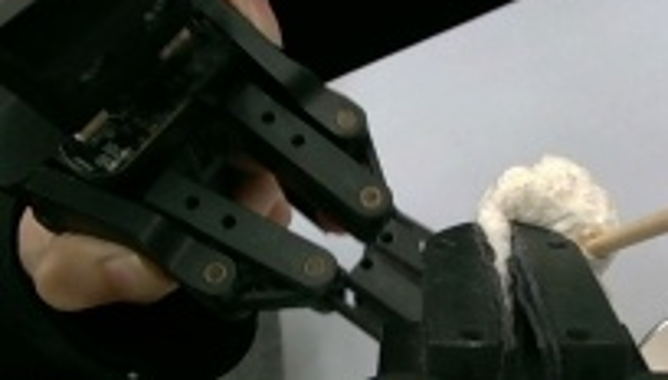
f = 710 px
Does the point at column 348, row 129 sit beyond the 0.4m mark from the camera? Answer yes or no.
No.
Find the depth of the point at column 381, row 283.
Measured from the camera, the point at column 381, row 283 is 0.155m away.
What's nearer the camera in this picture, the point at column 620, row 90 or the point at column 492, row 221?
In this photo, of the point at column 620, row 90 and the point at column 492, row 221, the one closer to the camera is the point at column 492, row 221.
